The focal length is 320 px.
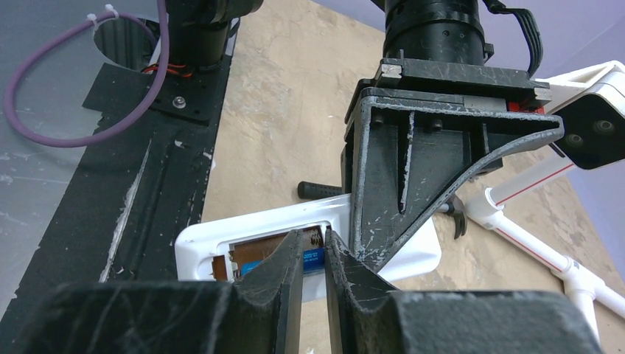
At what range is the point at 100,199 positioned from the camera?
0.269 m

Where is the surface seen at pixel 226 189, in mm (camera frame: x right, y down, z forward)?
(-93, 9, 323)

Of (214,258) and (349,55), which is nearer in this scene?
(214,258)

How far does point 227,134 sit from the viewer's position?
0.358 m

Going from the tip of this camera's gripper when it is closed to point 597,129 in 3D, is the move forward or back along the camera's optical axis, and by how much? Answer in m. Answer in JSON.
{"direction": "forward", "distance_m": 0.024}

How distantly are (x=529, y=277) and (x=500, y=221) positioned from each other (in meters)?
0.093

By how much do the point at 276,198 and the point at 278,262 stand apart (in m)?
0.247

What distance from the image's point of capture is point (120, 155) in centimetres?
29.5

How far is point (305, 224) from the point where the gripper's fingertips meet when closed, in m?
0.013

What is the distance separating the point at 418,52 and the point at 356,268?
0.132 meters

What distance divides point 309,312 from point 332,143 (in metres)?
0.214

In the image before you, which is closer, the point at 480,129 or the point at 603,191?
the point at 480,129

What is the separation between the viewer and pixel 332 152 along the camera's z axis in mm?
412

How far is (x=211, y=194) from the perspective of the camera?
313mm

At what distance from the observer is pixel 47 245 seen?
0.237 m

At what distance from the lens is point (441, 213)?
1.436 ft

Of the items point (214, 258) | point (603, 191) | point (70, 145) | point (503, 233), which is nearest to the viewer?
point (214, 258)

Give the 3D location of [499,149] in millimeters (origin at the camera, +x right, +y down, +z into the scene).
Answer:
(86, -15, 152)

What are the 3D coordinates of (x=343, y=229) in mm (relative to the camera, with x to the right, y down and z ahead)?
(12, 24, 158)

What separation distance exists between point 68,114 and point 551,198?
73.9 cm

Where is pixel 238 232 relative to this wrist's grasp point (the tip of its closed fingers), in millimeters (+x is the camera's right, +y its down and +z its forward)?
(-37, -1, 9)

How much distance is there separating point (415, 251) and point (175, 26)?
0.319 meters

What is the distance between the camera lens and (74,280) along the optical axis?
23.3 centimetres

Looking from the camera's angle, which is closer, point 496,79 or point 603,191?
point 496,79

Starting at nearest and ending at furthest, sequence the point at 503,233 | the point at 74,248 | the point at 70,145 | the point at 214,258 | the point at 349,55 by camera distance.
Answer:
the point at 214,258
the point at 74,248
the point at 70,145
the point at 503,233
the point at 349,55

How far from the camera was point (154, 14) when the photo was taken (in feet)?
1.341

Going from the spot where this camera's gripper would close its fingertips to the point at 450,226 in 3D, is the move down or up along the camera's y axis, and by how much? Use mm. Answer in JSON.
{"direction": "down", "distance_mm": 35}
